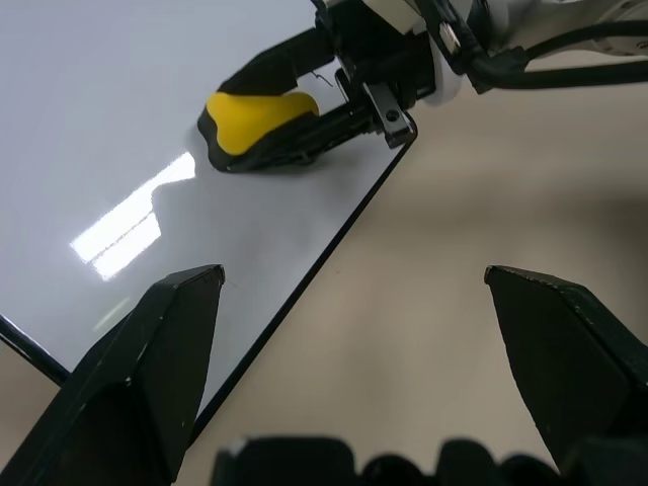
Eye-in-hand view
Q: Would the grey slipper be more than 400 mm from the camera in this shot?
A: I don't see a grey slipper.
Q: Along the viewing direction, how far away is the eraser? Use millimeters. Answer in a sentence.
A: From the lens, the eraser is about 201 mm away.
